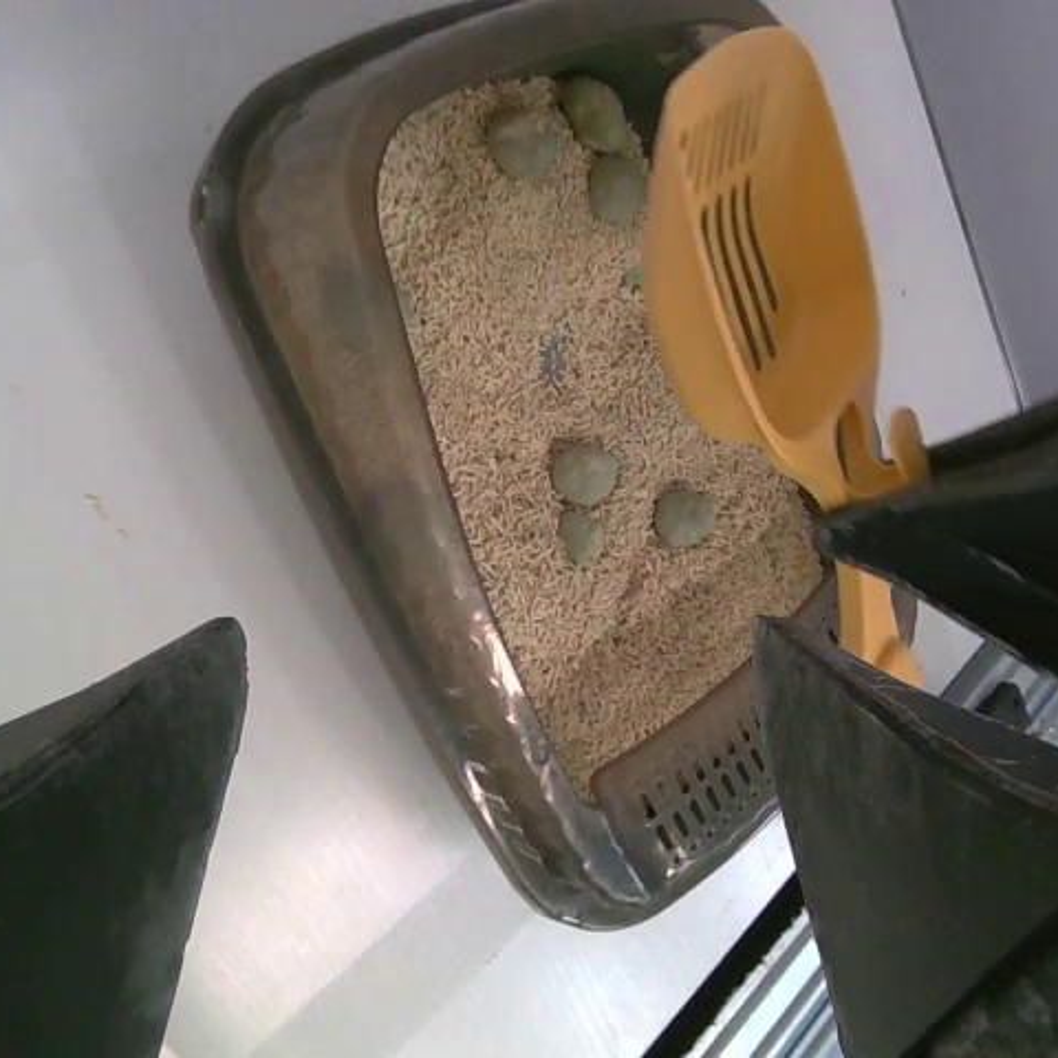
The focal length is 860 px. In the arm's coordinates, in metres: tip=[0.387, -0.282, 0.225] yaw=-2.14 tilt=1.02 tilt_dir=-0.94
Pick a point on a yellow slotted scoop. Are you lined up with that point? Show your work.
Yellow slotted scoop: at (759, 276)
Spot straight below the gripper: (222, 601)
Offset right in the picture ≈ 0.135 m
Offset up in the picture ≈ 0.105 m
Picture right, in the arm's axes = (cos(yaw), sin(yaw)) = (cos(-2.14), sin(-2.14)) = (-0.539, -0.842)
Picture up, in the arm's axes = (-sin(yaw), cos(yaw)) = (0.842, -0.539)
Move = offset right × picture right + offset up × picture up = 0.135 × (-0.539, -0.842) + 0.105 × (0.842, -0.539) = (0.016, -0.170) m
New position = tip + move = (0.387, -0.282) + (0.016, -0.170) = (0.403, -0.452) m
Distance to move = √(0.016² + (-0.170)²) = 0.171 m
Lined up (within 0.02 m)? 0.171 ≥ 0.02, so no
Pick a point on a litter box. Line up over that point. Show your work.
Litter box: at (675, 805)
Spot straight below the gripper: (222, 601)
Offset right in the picture ≈ 0.168 m
Offset up in the picture ≈ -0.086 m
Picture right, in the arm's axes = (cos(yaw), sin(yaw)) = (cos(-2.14), sin(-2.14)) = (-0.539, -0.842)
Picture up, in the arm's axes = (-sin(yaw), cos(yaw)) = (0.842, -0.539)
Move = offset right × picture right + offset up × picture up = 0.168 × (-0.539, -0.842) + (-0.086) × (0.842, -0.539) = (-0.163, -0.095) m
New position = tip + move = (0.387, -0.282) + (-0.163, -0.095) = (0.224, -0.377) m
Distance to move = √((-0.163)² + (-0.095)²) = 0.189 m
Already lined up (within 0.02 m)? 0.189 ≥ 0.02, so no
